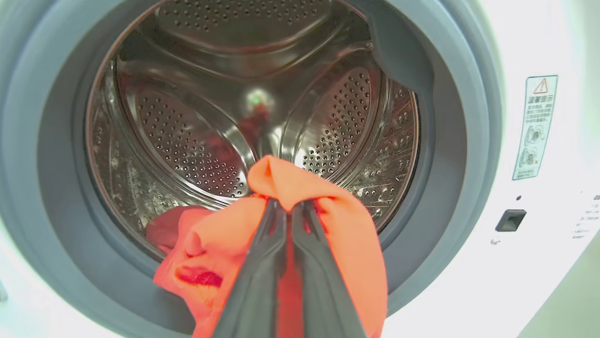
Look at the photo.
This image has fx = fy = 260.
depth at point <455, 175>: 184 millimeters.
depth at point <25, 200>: 126 millimeters.
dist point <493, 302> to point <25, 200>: 344 millimeters.
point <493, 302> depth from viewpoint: 230 millimeters.
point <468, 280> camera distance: 216 millimeters.
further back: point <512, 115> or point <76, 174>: Point <76, 174>.
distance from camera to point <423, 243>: 222 millimeters.
